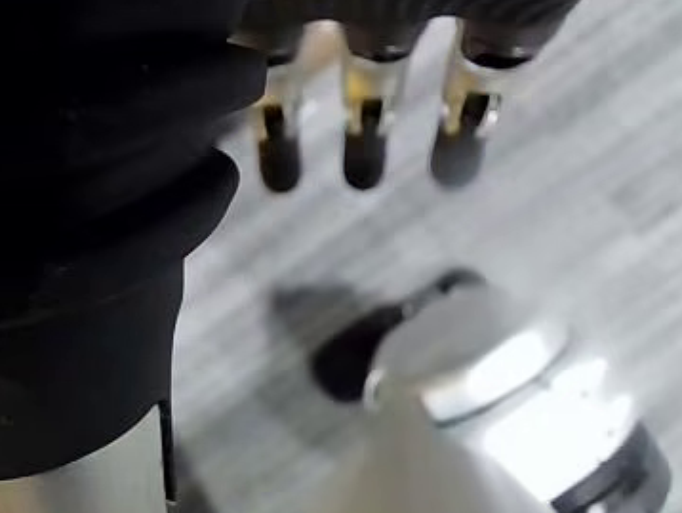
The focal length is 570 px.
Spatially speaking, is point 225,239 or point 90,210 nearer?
point 90,210

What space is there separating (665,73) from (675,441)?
1.117ft

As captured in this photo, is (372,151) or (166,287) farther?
(372,151)

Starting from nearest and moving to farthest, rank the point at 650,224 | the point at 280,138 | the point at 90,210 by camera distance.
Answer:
the point at 90,210, the point at 280,138, the point at 650,224

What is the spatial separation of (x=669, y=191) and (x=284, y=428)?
0.428 meters

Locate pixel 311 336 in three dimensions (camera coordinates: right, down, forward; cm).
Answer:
(-3.0, 8.0, 58.0)

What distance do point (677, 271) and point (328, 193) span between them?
33.0 cm

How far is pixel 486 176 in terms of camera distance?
22.53 inches

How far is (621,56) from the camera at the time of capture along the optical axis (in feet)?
1.867

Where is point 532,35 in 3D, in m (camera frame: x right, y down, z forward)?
(0.037, -0.043, 0.116)

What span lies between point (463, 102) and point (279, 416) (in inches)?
18.80

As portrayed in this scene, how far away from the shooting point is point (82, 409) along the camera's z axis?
0.222ft

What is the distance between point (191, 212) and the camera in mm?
67

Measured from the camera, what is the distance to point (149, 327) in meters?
0.070

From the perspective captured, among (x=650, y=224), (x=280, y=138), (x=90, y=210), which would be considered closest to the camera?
(x=90, y=210)

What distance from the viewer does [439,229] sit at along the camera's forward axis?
22.60 inches

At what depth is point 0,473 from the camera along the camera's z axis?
0.067 m

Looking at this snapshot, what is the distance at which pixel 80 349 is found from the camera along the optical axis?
2.51 inches

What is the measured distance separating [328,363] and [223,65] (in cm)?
52.8

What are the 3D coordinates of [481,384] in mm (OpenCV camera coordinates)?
(51, 47, 218)

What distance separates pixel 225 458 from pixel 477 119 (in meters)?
0.505

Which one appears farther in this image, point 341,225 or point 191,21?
point 341,225

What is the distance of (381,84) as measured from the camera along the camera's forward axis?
0.160 meters
